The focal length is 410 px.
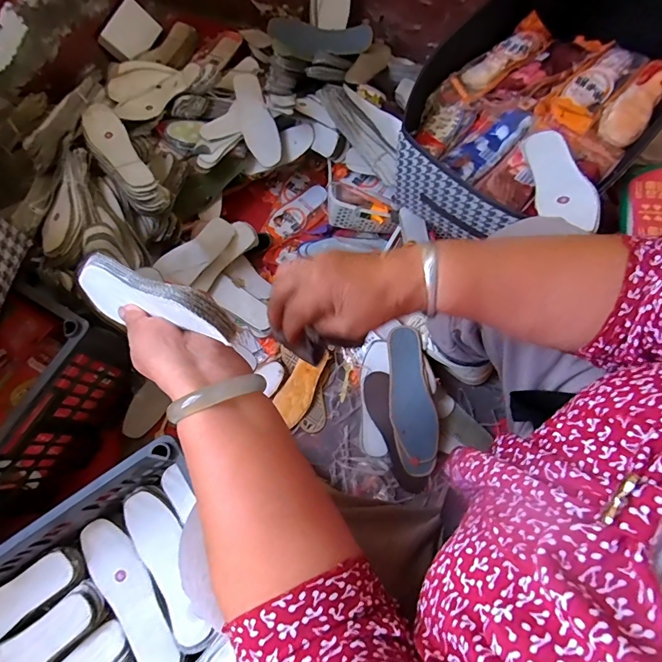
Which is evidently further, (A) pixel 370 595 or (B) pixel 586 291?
(B) pixel 586 291

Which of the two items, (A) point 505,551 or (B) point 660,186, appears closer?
(A) point 505,551

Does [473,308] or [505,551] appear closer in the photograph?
[505,551]

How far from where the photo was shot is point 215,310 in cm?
26.2

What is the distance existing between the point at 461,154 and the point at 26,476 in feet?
2.992

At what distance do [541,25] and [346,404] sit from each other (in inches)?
31.58

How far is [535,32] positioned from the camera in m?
0.763

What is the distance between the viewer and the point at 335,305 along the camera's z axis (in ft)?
0.998

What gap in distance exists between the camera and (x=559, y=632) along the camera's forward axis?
18.5 cm

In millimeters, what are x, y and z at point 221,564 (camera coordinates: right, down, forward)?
(-73, 154, 264)

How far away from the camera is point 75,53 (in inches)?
40.77

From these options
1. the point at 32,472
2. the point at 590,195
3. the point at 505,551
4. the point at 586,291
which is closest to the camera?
the point at 505,551

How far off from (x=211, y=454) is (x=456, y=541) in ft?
0.574

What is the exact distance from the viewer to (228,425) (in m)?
0.273

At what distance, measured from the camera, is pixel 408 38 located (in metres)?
1.059

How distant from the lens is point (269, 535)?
0.835 ft

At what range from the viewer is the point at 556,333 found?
1.104 feet

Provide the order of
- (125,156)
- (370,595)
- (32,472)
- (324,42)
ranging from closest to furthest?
(370,595)
(32,472)
(125,156)
(324,42)

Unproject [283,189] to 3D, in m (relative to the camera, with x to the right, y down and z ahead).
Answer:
(-0.117, -0.345, 0.995)

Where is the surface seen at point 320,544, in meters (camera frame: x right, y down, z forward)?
(-0.007, 0.137, 0.258)

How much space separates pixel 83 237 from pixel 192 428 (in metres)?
0.592

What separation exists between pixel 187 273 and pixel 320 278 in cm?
56.3

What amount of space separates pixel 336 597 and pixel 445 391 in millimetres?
606
